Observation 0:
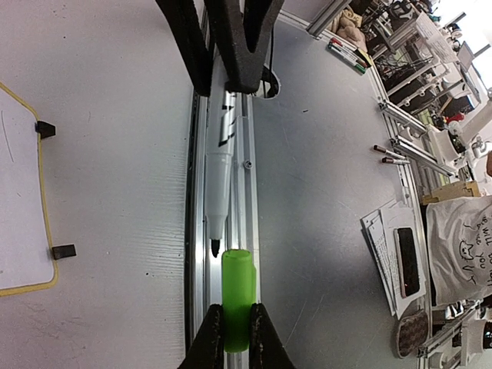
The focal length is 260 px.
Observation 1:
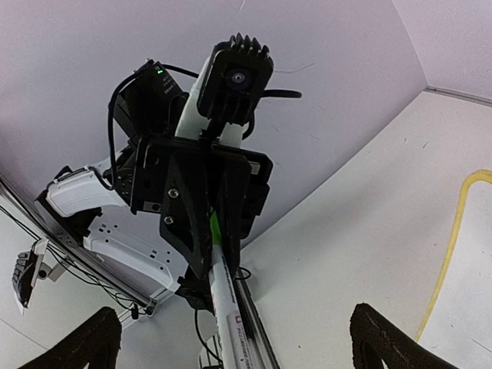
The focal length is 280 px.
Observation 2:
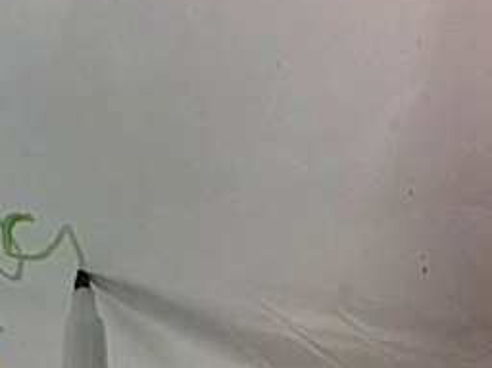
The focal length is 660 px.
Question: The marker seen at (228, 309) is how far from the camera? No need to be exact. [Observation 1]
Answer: 4 in or so.

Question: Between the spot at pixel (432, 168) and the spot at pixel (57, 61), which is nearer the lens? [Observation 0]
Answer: That's the spot at pixel (57, 61).

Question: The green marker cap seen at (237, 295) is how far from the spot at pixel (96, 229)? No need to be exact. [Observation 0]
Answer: Around 10 in.

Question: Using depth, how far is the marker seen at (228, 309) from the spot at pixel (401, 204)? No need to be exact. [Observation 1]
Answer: I'd say 19 in.

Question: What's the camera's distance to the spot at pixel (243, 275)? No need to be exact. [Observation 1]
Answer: Roughly 24 in.

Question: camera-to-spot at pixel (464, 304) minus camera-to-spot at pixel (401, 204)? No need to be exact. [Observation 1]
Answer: Looks like -13 in.

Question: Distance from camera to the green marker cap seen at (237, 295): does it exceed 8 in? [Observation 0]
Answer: No.

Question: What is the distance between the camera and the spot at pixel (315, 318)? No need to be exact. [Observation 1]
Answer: It's roughly 17 in from the lens.

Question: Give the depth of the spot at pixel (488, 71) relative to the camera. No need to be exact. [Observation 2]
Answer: It's roughly 3 in from the lens.

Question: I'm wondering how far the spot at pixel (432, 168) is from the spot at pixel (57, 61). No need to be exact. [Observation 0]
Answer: My estimate is 40 in.

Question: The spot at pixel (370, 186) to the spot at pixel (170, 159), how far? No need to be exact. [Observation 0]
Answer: Straight line: 16 in.

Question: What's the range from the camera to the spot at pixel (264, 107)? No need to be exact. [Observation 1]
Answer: 24 in.

